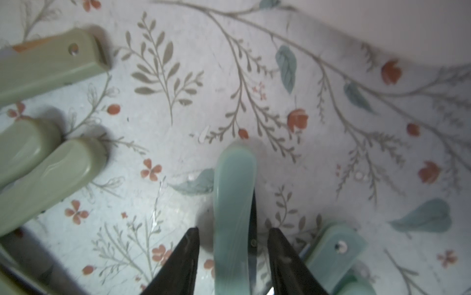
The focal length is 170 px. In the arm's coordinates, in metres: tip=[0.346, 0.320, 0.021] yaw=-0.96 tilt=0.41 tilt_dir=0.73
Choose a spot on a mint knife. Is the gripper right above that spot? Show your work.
Mint knife: pixel (234, 184)
Where the gripper would land: (234, 238)
Gap right in the picture ≈ 0.000 m
Gap up in the picture ≈ 0.031 m
Picture right, in the arm's axes = (cos(yaw), sin(yaw)) = (cos(-0.96), sin(-0.96)) = (0.574, -0.819)
Picture up, in the arm's axes = (-sin(yaw), cos(yaw)) = (0.819, 0.574)
Move = gap right × picture right + gap up × picture up = 0.000 × (0.574, -0.819) + 0.031 × (0.819, 0.574) = (0.025, 0.018) m
Target = tip + move = (0.346, 0.320) + (0.025, 0.018) = (0.371, 0.338) m
Length of the move = √(0.025² + 0.018²) = 0.031 m
Lined up (within 0.02 m)? 0.031 ≥ 0.02, so no
